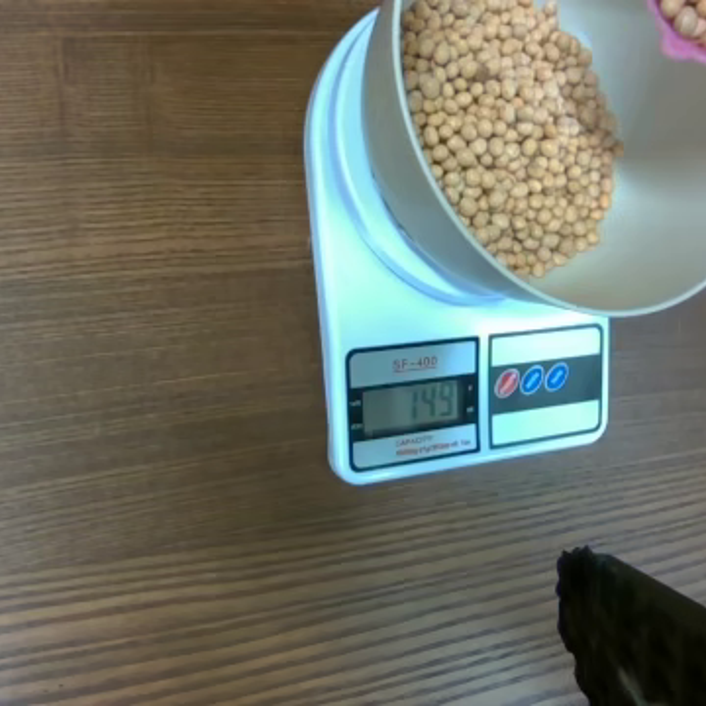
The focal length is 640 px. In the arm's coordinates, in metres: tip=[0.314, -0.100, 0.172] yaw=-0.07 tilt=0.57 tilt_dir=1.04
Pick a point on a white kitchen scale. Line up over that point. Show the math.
White kitchen scale: pixel (463, 369)
Where the gripper would land: (159, 451)
Error right in the image ≈ 0.137 m
Error up in the image ≈ 0.037 m
Image right, in the arm's axes = (cos(yaw), sin(yaw)) = (cos(-0.07), sin(-0.07)) = (0.998, -0.070)
Image up, in the arm's axes = (-sin(yaw), cos(yaw)) = (0.070, 0.998)
Move = error right · image right + error up · image up = 0.137 · (0.998, -0.070) + 0.037 · (0.070, 0.998) = (0.139, 0.027) m
Target = tip + move = (0.314, -0.100) + (0.139, 0.027) = (0.453, -0.073) m
Length of the move = √(0.139² + 0.027²) = 0.142 m
Lined up to begin with (within 0.02 m)? 0.142 ≥ 0.02, so no
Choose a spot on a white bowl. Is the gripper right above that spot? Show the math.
White bowl: pixel (699, 114)
Where the gripper would land: (159, 451)
Error right in the image ≈ 0.213 m
Error up in the image ≈ 0.144 m
Image right, in the arm's axes = (cos(yaw), sin(yaw)) = (cos(-0.07), sin(-0.07)) = (0.998, -0.070)
Image up, in the arm's axes = (-sin(yaw), cos(yaw)) = (0.070, 0.998)
Move = error right · image right + error up · image up = 0.213 · (0.998, -0.070) + 0.144 · (0.070, 0.998) = (0.223, 0.129) m
Target = tip + move = (0.314, -0.100) + (0.223, 0.129) = (0.537, 0.029) m
Length of the move = √(0.223² + 0.129²) = 0.258 m
Lined up (within 0.02 m)? 0.258 ≥ 0.02, so no
